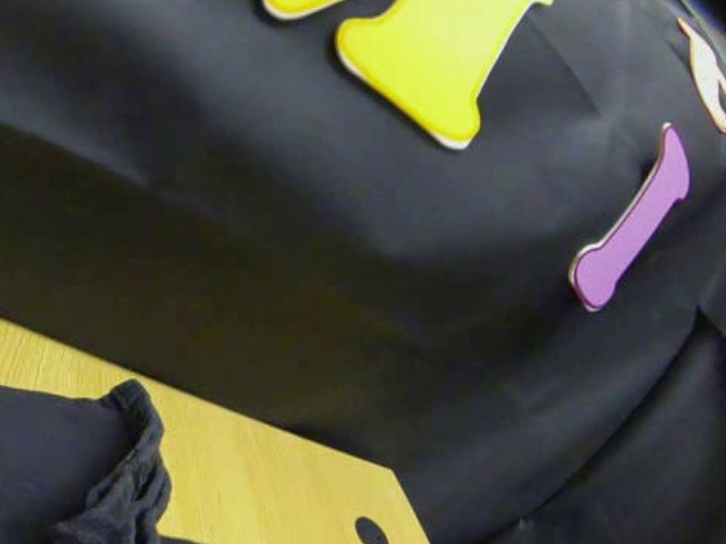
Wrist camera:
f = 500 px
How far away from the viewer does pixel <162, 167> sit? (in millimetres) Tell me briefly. Measured from the camera, pixel <162, 167> is 316 millimeters away.
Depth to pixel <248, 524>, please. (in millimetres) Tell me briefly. The photo places pixel <248, 524> at a depth of 339 millimeters.
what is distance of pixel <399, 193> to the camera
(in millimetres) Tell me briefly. Pixel <399, 193> is at a depth of 407 millimeters.
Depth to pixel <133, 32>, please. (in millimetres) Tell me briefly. From the lens, pixel <133, 32> is about 269 millimeters away.
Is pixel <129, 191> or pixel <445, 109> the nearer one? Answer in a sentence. Between pixel <129, 191> and pixel <445, 109>, the one closer to the camera is pixel <129, 191>.
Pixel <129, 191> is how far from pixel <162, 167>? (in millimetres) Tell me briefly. Going straight from pixel <162, 167> to pixel <129, 191> covers 32 millimeters.
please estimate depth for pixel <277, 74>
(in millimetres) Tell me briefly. In camera coordinates, pixel <277, 74> has a depth of 324 millimeters.
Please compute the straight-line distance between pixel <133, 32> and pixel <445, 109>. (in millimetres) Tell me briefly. The distance separating pixel <133, 32> and pixel <445, 109> is roughly 243 millimeters.
